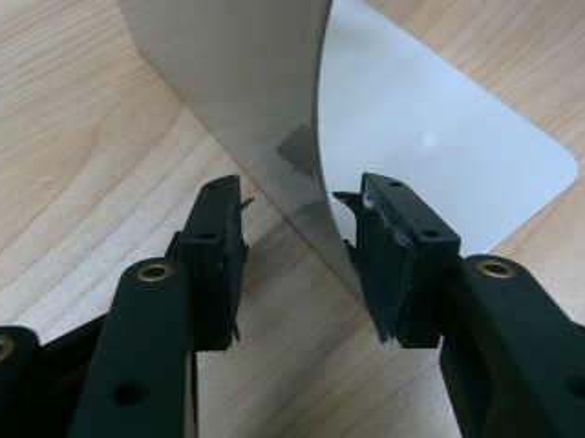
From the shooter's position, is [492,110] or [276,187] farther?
[492,110]

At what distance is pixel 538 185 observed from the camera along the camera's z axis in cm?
12.2

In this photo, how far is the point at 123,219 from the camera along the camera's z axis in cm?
11.5

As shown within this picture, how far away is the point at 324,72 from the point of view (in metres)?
0.14

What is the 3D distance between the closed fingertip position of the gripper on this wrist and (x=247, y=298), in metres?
0.03

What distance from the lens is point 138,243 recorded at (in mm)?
112

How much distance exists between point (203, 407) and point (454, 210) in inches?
3.41

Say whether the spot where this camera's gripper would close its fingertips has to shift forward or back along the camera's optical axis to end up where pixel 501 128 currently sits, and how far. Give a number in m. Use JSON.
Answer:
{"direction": "forward", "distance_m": 0.021}

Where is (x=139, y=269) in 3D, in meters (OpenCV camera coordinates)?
(-0.027, 0.009, 0.069)

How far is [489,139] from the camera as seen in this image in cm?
13.1

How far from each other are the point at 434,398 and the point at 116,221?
0.10 m

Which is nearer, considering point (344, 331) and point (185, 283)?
point (185, 283)

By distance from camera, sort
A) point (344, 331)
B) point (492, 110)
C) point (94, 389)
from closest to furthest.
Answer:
1. point (94, 389)
2. point (344, 331)
3. point (492, 110)

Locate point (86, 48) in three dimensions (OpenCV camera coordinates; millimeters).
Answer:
(-81, -67, 151)

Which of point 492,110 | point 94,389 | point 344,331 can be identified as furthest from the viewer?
point 492,110

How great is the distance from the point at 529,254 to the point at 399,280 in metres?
0.06

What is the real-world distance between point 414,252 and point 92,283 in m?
0.09

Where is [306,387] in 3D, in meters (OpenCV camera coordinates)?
(0.003, 0.040, 0.095)

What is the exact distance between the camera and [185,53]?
105mm

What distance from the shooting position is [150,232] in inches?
4.47

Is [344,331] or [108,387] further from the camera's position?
[344,331]

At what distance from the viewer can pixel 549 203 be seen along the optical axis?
11.9cm

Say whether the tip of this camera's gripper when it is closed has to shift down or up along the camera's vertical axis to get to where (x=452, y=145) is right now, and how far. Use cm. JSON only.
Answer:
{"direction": "up", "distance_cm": 2.6}

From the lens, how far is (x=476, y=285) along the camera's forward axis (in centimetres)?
6.4

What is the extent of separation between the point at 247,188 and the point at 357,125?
43 mm

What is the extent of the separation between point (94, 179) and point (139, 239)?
28mm

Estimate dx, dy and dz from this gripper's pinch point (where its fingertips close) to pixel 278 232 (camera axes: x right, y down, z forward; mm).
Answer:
(-9, 2, 2)
